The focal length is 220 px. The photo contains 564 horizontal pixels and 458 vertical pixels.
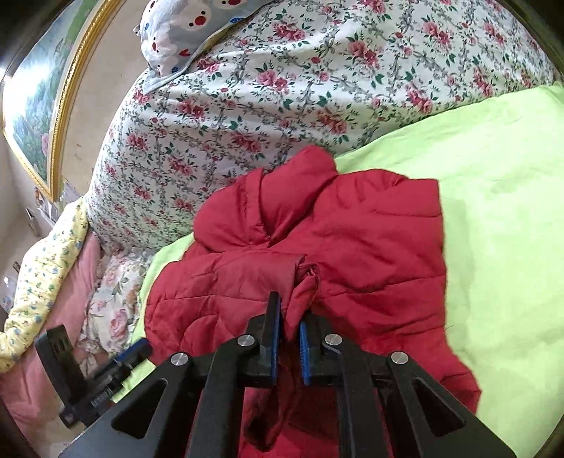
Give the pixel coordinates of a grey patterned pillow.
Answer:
[183, 32]

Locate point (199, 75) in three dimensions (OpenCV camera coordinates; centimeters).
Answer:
(-14.1, -27.0, 25.6)

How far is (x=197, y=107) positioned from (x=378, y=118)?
285 millimetres

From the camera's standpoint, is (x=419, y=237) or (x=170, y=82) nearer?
(x=419, y=237)

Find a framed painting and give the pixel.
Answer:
(39, 105)

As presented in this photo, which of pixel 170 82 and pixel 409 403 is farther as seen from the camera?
pixel 170 82

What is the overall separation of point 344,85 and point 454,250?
0.855 feet

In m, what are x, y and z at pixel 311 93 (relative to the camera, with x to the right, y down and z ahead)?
(0.036, -0.210, 0.255)

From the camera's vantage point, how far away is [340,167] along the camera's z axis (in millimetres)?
312

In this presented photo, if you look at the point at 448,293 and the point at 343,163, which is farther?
the point at 343,163

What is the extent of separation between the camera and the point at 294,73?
24.8 centimetres

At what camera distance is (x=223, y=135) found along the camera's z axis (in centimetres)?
31.9

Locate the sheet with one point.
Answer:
(500, 211)

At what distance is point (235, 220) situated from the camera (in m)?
0.322

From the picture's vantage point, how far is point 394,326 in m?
0.134

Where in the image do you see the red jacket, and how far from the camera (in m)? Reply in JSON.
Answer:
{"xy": [370, 246], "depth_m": 0.155}

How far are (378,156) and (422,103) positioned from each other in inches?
4.66

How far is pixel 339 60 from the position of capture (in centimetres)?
22.5

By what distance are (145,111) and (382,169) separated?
400 mm

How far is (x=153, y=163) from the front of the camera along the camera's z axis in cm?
36.0

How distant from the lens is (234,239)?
0.324 m
